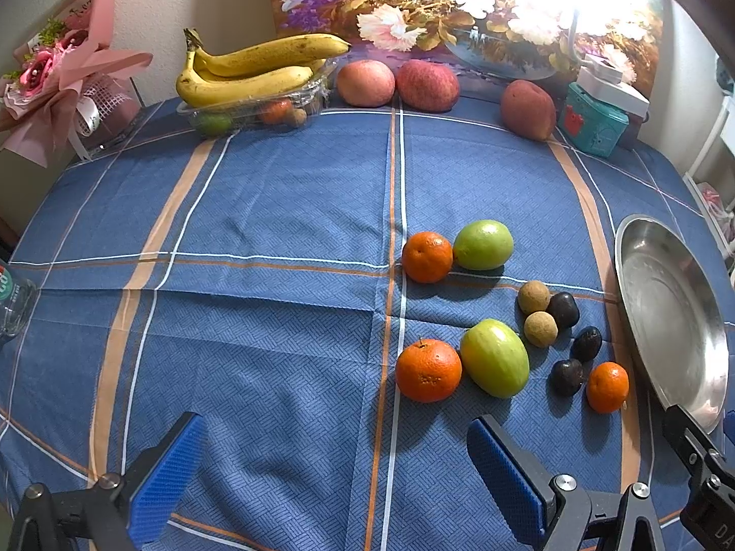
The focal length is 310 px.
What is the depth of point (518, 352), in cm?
16.0
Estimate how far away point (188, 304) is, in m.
0.230
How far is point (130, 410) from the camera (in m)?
0.200
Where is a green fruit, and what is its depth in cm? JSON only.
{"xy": [494, 354], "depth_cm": 16.2}
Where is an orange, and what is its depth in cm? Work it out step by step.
Position in the image: (429, 367)
Endpoints: (427, 403), (430, 339)
Size in the image = sqrt((430 - 427)^2 + (403 - 339)^2) = 64 px
Physical size ≈ 3.6 cm
Distance from the camera = focal length * physical size / size in the image = 310 * 3.6 / 64 = 17.4 cm
